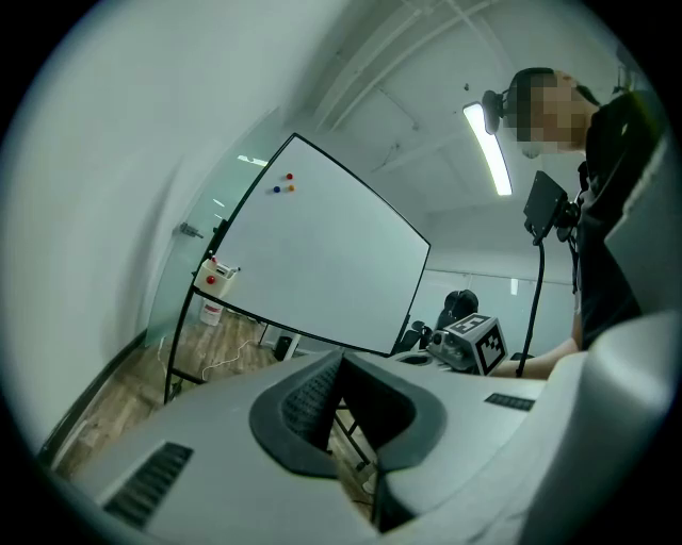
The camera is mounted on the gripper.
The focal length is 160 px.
- Say how far the surface at x=343, y=307 is from the surface at x=449, y=291.
[A] 595 centimetres
[B] 136 centimetres
[C] 284 centimetres
- [C]
- Say how far the surface at x=403, y=162 is from the surface at x=391, y=163.
[A] 39 centimetres
[B] 20 centimetres
[C] 6 centimetres
[D] 11 centimetres
- [B]
- Say how far the surface at x=440, y=246 is from the surface at x=466, y=273.
[A] 37 centimetres
[B] 173 centimetres
[C] 373 centimetres
[D] 80 centimetres
- [D]
- If I'm looking through this camera, how far away is the surface at x=449, y=291?
[A] 274 centimetres
[B] 422 centimetres
- [A]
- depth of the surface at x=440, y=246
[A] 311 centimetres
[B] 136 centimetres
[C] 205 centimetres
[D] 470 centimetres
- [A]
- Which one is more in the foreground, the surface at x=293, y=309 or the surface at x=403, y=162?
[A] the surface at x=293, y=309
[B] the surface at x=403, y=162
- [A]
- Does the surface at x=343, y=307 fall at a range of less than 60 centimetres from the camera?
[A] No
[B] Yes
- [A]
